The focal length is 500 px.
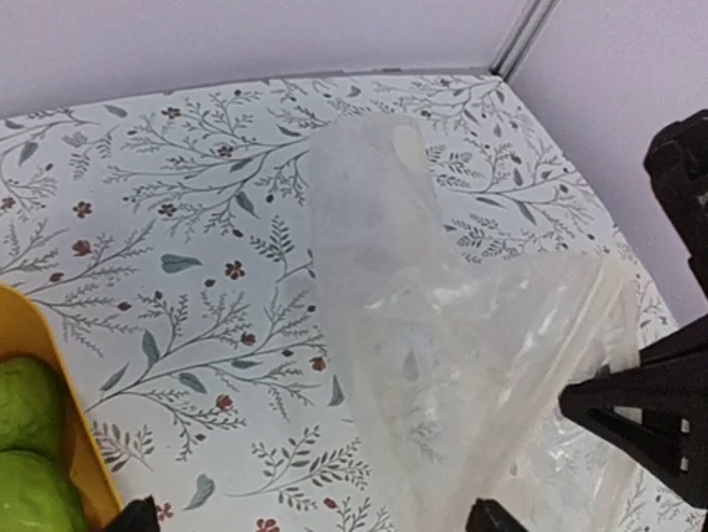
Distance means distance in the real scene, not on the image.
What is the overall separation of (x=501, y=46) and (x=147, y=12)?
53.5cm

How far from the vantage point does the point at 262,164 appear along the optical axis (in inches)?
18.24

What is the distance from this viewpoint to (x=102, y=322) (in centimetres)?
33.4

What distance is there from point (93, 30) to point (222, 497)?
16.67 inches

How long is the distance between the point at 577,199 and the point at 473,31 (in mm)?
282

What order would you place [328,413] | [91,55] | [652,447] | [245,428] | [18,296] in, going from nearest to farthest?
[652,447] → [18,296] → [245,428] → [328,413] → [91,55]

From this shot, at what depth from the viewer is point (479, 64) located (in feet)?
2.399

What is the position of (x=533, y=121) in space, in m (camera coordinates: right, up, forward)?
(0.260, 0.206, 0.671)

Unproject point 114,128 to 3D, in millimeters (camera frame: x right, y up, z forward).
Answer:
(-229, 134, 433)

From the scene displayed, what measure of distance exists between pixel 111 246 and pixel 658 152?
373 mm

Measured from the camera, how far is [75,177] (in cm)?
39.2

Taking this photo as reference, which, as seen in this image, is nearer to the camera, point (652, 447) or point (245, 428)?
point (652, 447)

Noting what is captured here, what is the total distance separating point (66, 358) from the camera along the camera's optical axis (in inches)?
12.25

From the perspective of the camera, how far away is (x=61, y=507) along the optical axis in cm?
19.4

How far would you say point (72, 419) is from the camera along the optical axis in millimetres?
276

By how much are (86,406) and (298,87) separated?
405 mm

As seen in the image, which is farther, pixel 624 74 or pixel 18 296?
pixel 624 74

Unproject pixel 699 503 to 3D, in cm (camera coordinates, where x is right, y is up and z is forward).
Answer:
(13.3, -8.8, 14.5)

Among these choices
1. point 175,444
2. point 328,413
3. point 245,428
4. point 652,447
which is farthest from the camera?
point 328,413

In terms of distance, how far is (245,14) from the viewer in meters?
0.473

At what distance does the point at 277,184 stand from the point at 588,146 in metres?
0.475

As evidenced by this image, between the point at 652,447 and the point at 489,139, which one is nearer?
the point at 652,447

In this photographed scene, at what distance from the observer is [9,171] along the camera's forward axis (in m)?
0.372
